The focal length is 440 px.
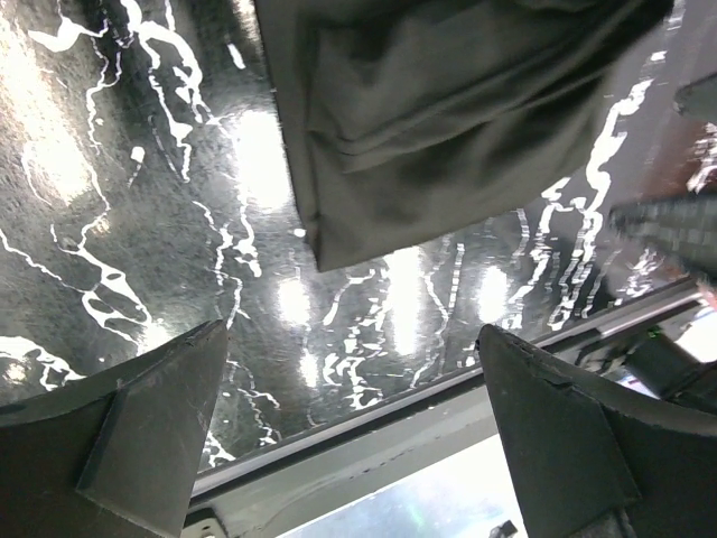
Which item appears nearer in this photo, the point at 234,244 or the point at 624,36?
the point at 624,36

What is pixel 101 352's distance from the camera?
240 millimetres

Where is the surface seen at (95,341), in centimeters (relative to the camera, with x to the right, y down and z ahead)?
(-14.3, 3.7, 23.4)

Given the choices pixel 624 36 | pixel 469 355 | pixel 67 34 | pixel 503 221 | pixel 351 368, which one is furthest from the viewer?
pixel 469 355

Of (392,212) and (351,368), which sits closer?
(392,212)

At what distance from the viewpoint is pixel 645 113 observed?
1.002 feet

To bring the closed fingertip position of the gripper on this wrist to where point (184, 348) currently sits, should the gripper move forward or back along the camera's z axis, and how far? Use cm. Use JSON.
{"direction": "back", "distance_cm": 3.9}

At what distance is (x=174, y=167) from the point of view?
0.649 feet

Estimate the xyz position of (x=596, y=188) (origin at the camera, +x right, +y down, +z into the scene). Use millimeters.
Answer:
(182, -65, 333)

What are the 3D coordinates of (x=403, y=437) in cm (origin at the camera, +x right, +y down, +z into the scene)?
(4.4, 16.6, 43.9)

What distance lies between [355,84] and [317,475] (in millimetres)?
363

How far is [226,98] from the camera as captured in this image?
0.621 ft

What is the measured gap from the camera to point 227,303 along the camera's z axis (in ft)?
0.838

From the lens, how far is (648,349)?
0.509 m

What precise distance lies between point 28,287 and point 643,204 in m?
0.266

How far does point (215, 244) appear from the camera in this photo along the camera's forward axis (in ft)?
0.753

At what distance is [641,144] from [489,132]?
17.7cm

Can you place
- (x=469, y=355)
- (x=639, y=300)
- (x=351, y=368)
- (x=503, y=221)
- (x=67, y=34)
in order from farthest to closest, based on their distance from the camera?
(x=639, y=300)
(x=469, y=355)
(x=351, y=368)
(x=503, y=221)
(x=67, y=34)

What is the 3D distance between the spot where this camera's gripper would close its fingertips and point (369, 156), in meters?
0.078

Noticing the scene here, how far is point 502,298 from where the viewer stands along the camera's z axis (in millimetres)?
369

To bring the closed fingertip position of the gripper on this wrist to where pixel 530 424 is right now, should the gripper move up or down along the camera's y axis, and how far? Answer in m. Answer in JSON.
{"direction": "down", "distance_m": 0.020}

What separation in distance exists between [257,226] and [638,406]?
0.192 m

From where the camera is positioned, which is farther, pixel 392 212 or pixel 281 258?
pixel 281 258

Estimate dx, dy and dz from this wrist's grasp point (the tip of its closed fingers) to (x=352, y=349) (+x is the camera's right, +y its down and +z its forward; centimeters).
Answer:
(-0.4, 3.8, 17.9)

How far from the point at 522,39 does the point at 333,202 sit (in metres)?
0.112

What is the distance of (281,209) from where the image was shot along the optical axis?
233mm

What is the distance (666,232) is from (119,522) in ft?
0.607
